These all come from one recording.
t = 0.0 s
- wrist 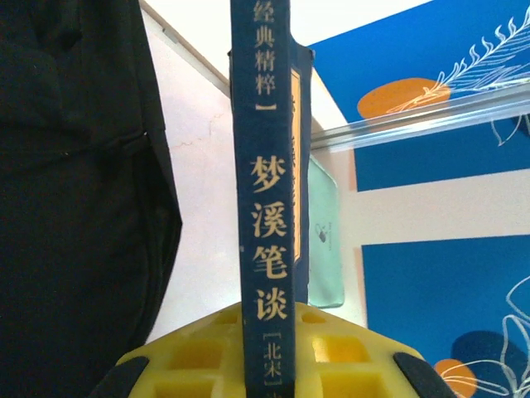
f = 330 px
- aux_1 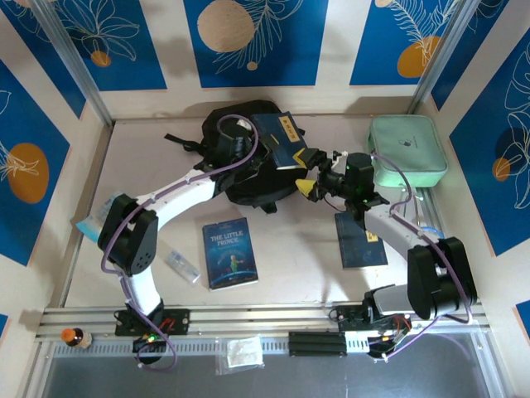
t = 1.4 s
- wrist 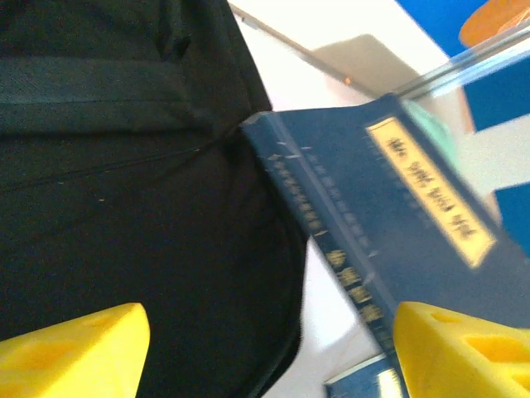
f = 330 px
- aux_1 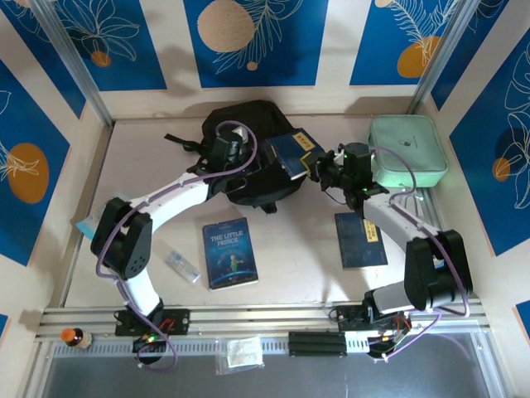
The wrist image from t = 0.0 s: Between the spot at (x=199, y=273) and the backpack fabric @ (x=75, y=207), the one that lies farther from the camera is the spot at (x=199, y=273).
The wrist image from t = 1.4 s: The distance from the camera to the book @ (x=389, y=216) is 5.7 in.
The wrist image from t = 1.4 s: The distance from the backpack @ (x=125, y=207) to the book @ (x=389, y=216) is 6.1 in.
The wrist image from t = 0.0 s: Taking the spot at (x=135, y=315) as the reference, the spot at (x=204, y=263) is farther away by 6.8 in.
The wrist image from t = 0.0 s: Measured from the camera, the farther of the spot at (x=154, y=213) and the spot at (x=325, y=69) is the spot at (x=325, y=69).
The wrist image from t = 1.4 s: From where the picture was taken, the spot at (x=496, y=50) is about 22.3 in away.
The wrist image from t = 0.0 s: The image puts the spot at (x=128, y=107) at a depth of 9.8 in.
